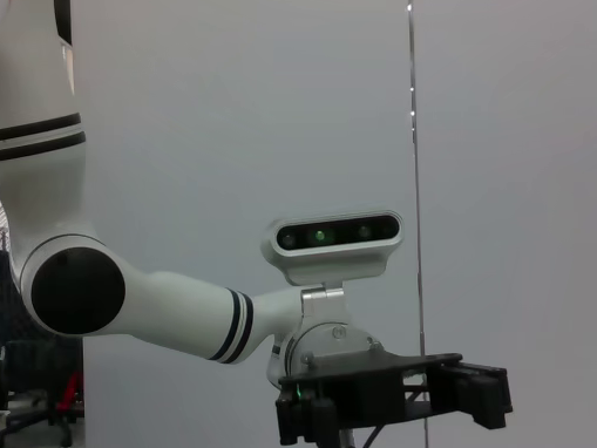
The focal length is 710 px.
How far is point (567, 167) from where the picture was taken? Answer in a sentence. -> The depth of point (567, 167) is 80.0 centimeters.
Judging from the image, how far is point (436, 48) from point (553, 256)? Answer in a sentence. -> The Euclidean distance from point (436, 48) to point (553, 256) measures 26.5 centimeters.
What's the camera's distance to point (436, 48)? Answer in a sentence. -> The distance from the camera to point (436, 48) is 81.2 centimeters.
What's the distance to point (553, 256) from the camera position? Answer in a sentence. -> The depth of point (553, 256) is 79.7 centimeters.
